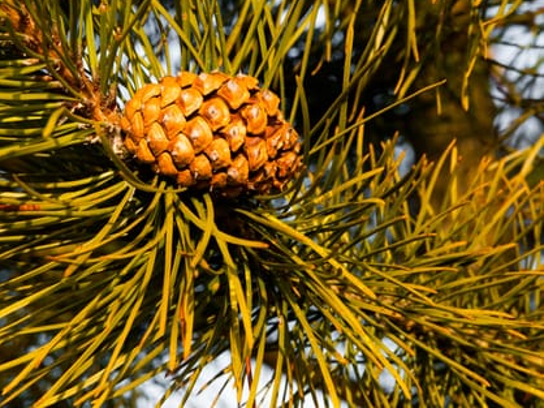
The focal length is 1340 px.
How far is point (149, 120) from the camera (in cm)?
42.7
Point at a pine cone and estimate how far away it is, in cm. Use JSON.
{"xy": [212, 133], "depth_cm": 43.0}
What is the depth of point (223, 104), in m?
0.430
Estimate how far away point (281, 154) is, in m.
0.451
